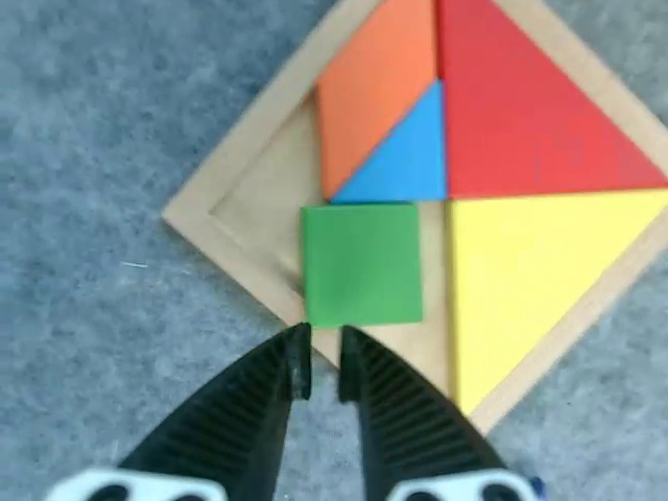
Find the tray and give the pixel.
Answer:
(191, 223)

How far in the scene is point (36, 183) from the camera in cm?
14.5

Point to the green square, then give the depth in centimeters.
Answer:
(361, 264), 14.2 centimeters

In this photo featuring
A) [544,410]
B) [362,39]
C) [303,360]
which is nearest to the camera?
[303,360]

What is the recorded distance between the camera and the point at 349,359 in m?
0.113

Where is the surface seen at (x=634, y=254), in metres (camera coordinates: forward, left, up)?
(0.145, -0.089, -0.001)

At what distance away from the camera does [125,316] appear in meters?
0.151

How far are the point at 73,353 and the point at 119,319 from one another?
1.9 centimetres

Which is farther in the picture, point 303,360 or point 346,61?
point 346,61

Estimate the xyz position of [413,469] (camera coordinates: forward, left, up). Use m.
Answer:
(0.080, -0.012, -0.037)

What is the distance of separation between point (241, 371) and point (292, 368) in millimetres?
13

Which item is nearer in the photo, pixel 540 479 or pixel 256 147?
pixel 256 147

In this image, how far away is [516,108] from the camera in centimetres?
13.7

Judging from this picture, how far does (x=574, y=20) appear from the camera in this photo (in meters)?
0.144

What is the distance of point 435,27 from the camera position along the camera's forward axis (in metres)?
0.135

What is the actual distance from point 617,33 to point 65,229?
7.14 inches

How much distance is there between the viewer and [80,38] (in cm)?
14.0

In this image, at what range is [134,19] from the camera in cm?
14.0

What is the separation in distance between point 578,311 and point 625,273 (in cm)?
1.8
